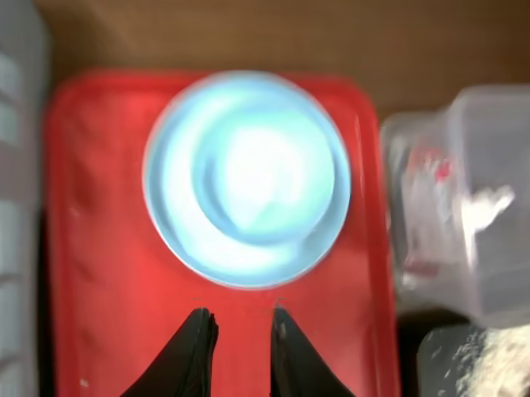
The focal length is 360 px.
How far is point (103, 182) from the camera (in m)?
0.30
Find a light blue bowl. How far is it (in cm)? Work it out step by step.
Position in the image: (246, 199)
Edges: (144, 179), (349, 179)
Apparent size = 349 - 144 = 205 px
Physical size ≈ 18.1 cm
Distance = focal length · physical size / apparent size = 360 · 18.1 / 205 = 31.8 cm
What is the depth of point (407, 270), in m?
0.34
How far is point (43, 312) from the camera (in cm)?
27.5
